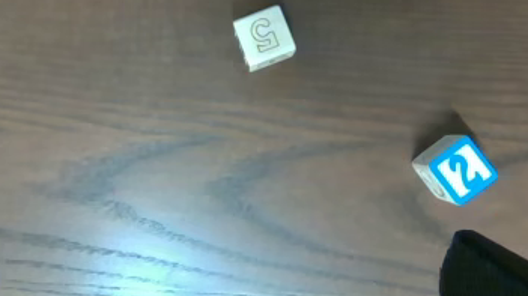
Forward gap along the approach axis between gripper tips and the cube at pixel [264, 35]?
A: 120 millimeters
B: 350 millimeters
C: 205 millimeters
C: 205 millimeters
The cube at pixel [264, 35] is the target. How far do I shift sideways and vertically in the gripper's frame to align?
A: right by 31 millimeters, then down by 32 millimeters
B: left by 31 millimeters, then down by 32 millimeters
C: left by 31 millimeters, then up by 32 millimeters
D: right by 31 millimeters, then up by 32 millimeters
A: right by 31 millimeters, then down by 32 millimeters
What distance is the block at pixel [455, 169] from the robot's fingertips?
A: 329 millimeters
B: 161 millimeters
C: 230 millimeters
C: 230 millimeters
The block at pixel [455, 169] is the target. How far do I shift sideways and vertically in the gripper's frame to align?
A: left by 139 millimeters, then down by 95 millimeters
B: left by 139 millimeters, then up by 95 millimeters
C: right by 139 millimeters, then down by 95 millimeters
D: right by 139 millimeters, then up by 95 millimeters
C: right by 139 millimeters, then down by 95 millimeters
